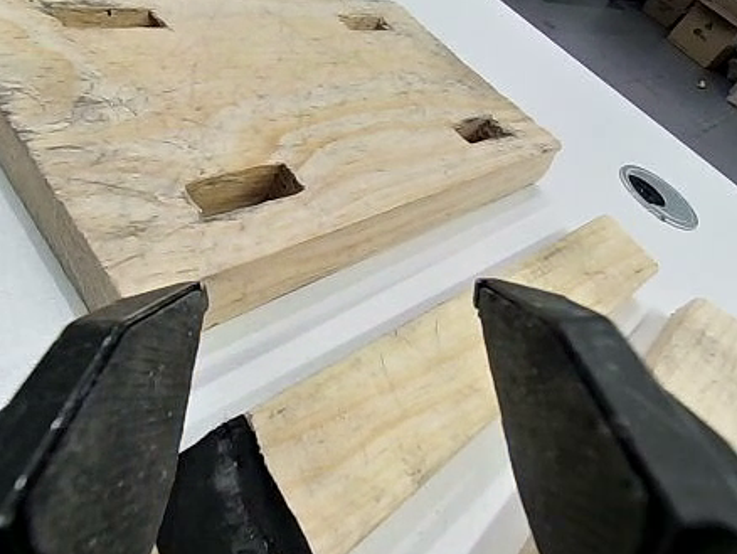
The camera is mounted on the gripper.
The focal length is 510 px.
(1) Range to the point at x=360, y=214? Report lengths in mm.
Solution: 166 millimetres
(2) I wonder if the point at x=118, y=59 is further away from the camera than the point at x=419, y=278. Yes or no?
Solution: no
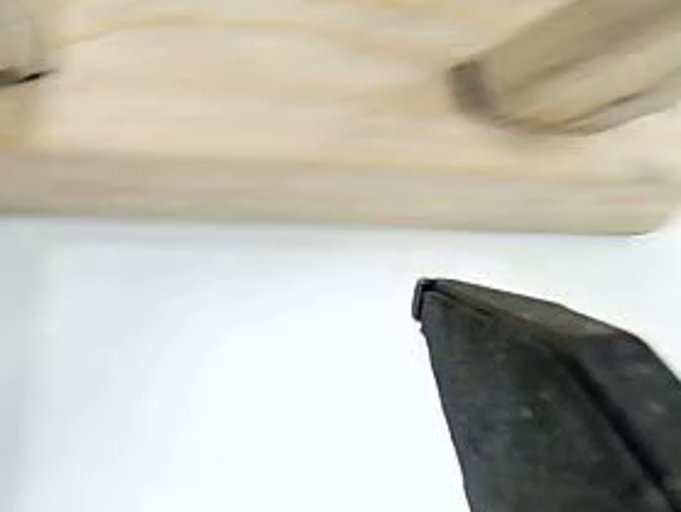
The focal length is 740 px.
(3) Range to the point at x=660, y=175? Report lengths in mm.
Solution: 217 millimetres
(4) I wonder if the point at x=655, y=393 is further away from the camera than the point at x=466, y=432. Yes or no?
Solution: no
